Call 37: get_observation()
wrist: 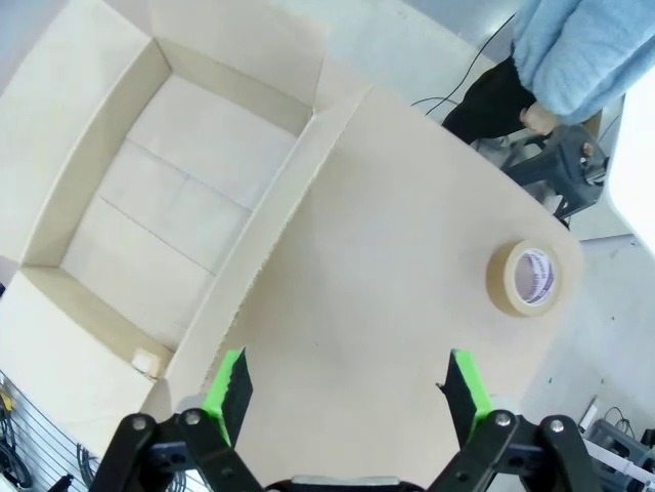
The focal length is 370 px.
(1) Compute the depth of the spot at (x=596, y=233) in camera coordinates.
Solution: approx. 1.499 meters
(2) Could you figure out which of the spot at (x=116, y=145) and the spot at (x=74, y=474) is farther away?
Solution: the spot at (x=74, y=474)
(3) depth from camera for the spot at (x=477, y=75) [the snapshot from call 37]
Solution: approx. 1.476 meters
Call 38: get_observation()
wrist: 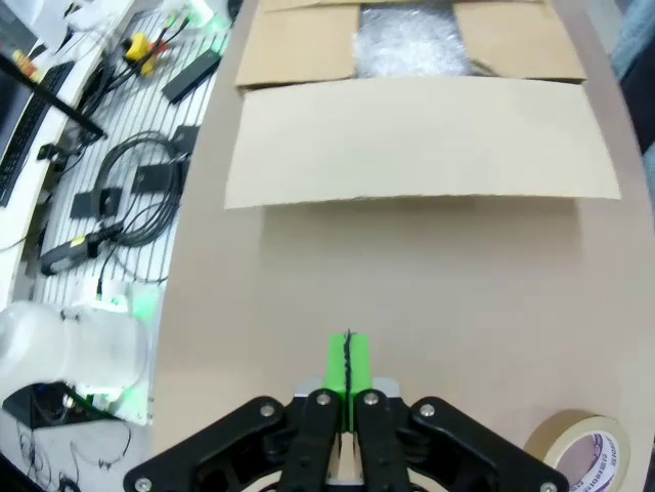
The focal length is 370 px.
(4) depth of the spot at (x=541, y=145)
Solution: approx. 0.261 meters
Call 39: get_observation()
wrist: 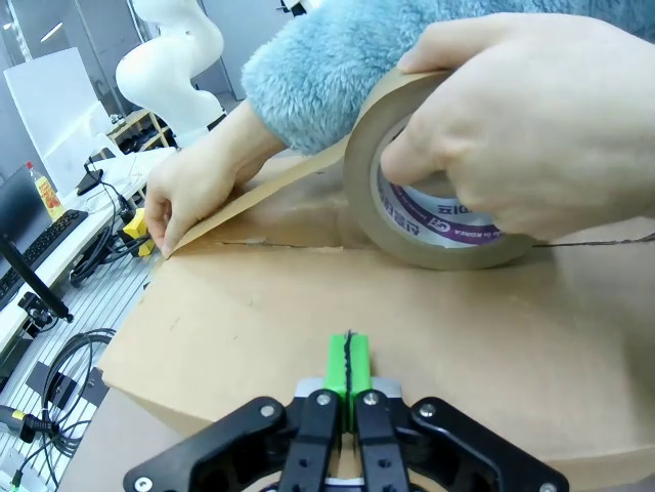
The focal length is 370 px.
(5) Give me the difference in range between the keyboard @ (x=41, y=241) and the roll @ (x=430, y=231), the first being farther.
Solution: approx. 0.599 meters
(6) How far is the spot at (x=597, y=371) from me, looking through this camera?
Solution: approx. 0.126 meters
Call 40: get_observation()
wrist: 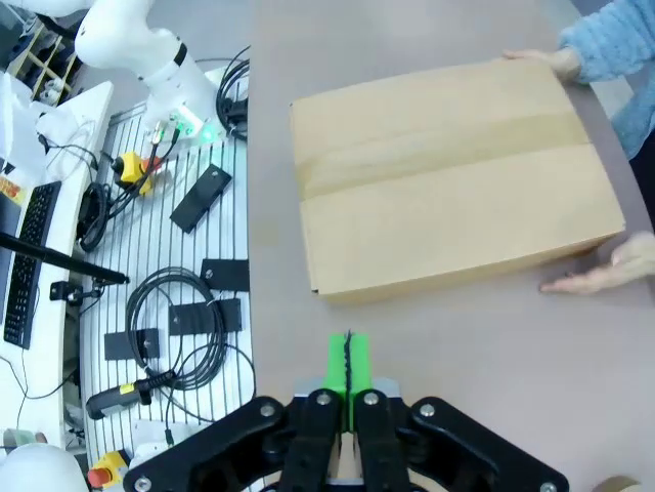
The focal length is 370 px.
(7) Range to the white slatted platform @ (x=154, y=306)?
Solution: approx. 0.681 meters
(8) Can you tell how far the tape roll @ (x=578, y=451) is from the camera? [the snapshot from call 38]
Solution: approx. 0.280 meters
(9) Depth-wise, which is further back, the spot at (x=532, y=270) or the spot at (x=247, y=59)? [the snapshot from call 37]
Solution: the spot at (x=532, y=270)
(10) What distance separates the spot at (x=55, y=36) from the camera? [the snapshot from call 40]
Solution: approx. 1.946 meters
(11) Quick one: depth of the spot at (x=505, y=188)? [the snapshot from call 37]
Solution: approx. 0.517 meters
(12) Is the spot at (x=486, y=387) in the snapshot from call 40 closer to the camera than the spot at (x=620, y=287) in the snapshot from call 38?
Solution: no
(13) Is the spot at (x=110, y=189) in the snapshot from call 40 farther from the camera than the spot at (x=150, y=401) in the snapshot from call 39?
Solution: yes
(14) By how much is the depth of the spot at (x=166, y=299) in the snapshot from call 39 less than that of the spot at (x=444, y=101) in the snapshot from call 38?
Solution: 0.060 meters
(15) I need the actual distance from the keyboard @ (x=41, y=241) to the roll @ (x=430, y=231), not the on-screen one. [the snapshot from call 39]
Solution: approx. 1.033 meters
